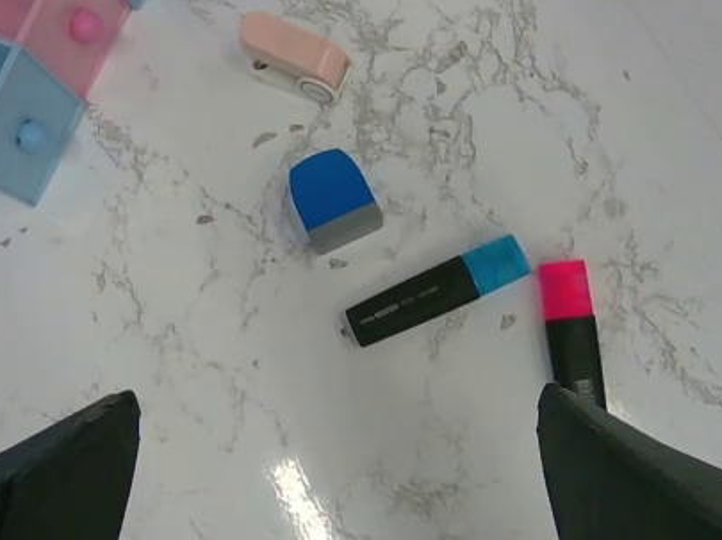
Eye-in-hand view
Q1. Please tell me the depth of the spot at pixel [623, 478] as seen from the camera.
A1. Close to 102 mm.

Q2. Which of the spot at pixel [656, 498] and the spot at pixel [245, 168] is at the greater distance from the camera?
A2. It's the spot at pixel [245, 168].

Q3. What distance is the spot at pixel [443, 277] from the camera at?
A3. It's 395 mm away.

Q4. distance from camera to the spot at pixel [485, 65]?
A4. Maybe 441 mm.

